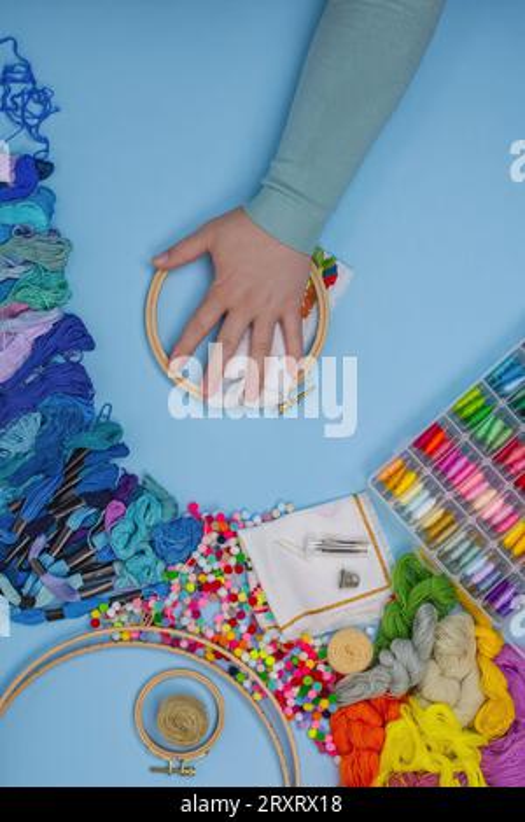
How far away from the viewer does the green yarn skein at (x=412, y=599) sit? Round it.
1.5 metres.

Estimate the actual length of the embroidery floss skein at (x=454, y=668). Round it.
0.1 metres.

For a 0.2 metres opening, is the small wooden embroidery hoop at (x=196, y=387) narrow enough? Reply YES or NO.
YES.

